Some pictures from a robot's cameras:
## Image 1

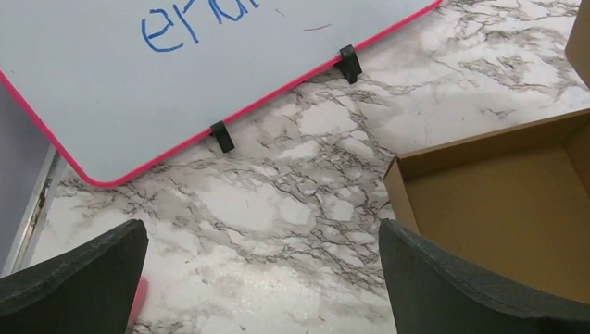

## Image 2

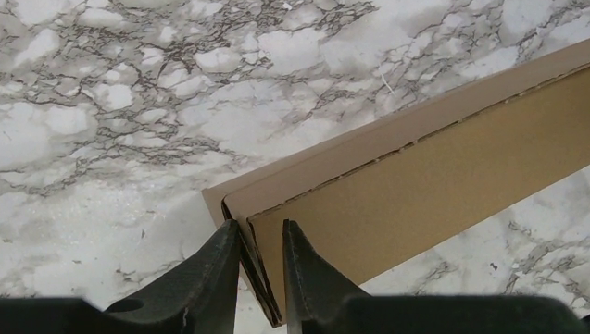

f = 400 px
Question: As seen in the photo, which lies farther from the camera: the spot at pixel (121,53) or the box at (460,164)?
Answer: The spot at pixel (121,53).

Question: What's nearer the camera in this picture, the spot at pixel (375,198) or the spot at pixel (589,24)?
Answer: The spot at pixel (375,198).

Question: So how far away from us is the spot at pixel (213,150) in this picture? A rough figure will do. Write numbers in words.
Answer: Thirty-five centimetres.

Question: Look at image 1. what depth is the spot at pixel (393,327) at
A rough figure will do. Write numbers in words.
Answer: Thirty-four centimetres.

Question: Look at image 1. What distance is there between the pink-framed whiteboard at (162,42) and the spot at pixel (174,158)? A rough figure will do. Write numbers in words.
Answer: Twelve centimetres.

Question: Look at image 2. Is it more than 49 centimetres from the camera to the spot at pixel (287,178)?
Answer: No.

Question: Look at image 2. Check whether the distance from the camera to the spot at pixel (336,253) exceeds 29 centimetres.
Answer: No.

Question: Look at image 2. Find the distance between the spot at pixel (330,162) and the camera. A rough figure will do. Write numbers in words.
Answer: Twenty centimetres.

